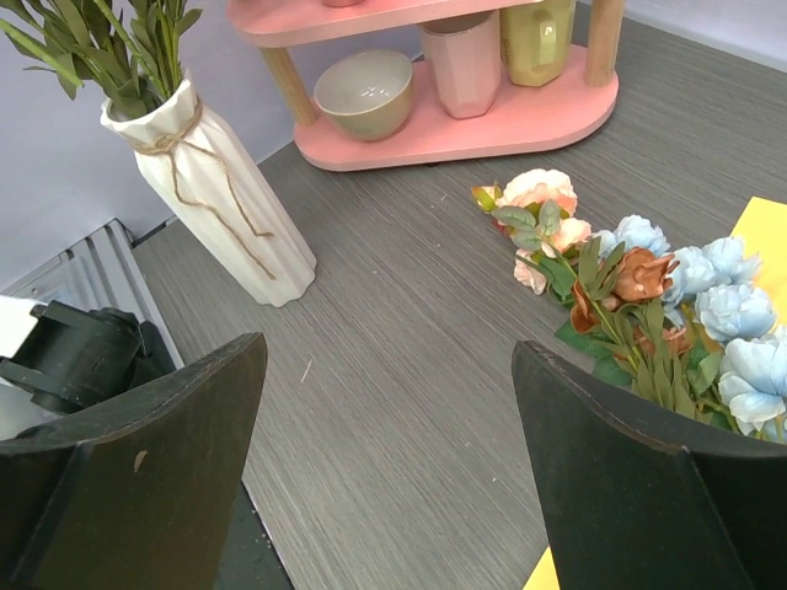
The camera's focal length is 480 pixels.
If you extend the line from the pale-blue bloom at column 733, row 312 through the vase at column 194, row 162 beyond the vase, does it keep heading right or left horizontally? left
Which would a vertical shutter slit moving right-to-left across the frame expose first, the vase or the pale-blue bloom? the pale-blue bloom
